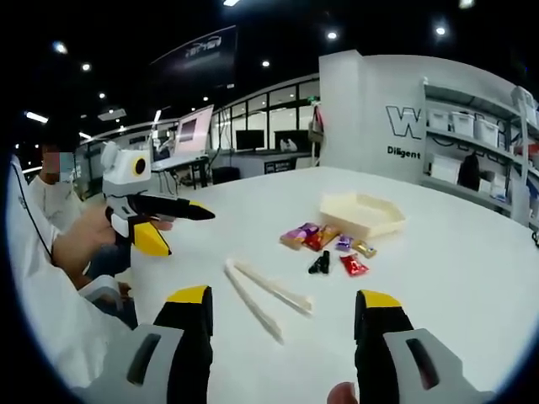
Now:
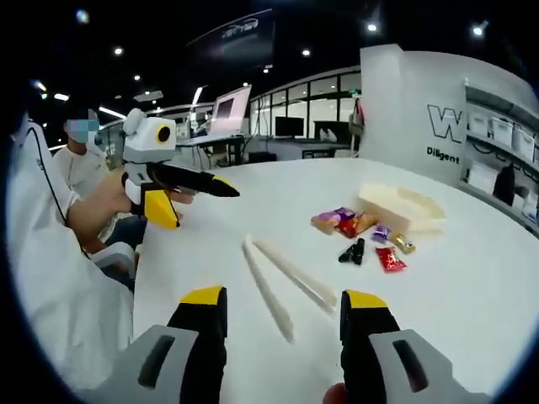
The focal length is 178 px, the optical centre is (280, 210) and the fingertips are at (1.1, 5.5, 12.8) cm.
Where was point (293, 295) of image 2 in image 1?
[275, 305]
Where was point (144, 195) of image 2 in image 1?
[133, 229]
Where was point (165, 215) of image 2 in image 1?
[157, 245]
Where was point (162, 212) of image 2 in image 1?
[153, 243]
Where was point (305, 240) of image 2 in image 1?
[276, 257]
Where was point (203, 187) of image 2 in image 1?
[181, 213]
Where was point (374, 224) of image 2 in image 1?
[337, 235]
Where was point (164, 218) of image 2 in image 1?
[156, 248]
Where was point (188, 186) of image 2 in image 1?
[166, 213]
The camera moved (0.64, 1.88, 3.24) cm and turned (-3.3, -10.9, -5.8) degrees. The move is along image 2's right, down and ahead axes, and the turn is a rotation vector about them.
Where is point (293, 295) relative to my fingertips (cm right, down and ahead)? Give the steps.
In image 1: (275, 305)
Lens distortion: small
Without the rotation = (275, 305) rotated by (3.3, 10.9, 5.8) degrees = (300, 294)
Parallax in x = 300 − 293 = 7 px, too small to triangulate
Depth ≈ 15.3 cm
Right of the camera ≈ 1.2 cm
Down from the camera ≈ 7.9 cm
From the fingertips = (right, down, depth) − fingertips = (1.2, 7.9, 15.3) − (1.1, 5.5, 12.8) = (0.1, 2.4, 2.5) cm
Would the fingertips close on that exact spot? no
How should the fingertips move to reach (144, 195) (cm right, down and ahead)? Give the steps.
In image 1: (133, 229)
Lens distortion: too large to triangulate
Depth ≈ 15.9 cm
Right of the camera ≈ -15.5 cm
Down from the camera ≈ -1.7 cm
From the fingertips = (right, down, depth) − fingertips = (-15.5, -1.7, 15.9) − (1.1, 5.5, 12.8) = (-16.6, -7.2, 3.1) cm
Would the fingertips close on that exact spot? no
